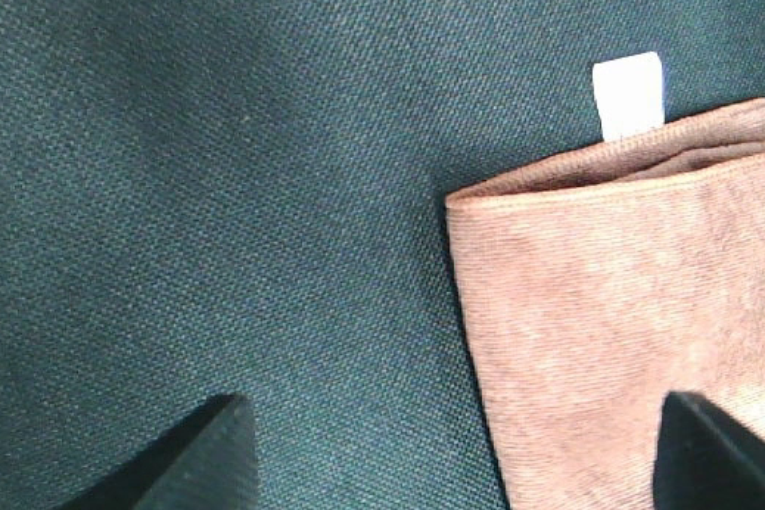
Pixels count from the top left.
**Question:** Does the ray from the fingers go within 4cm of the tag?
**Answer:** no

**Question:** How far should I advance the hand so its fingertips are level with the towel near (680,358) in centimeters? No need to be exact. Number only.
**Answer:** 12

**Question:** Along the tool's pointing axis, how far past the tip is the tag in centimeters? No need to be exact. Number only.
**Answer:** 16

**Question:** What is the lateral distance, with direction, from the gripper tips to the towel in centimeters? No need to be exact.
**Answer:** 8 to the right

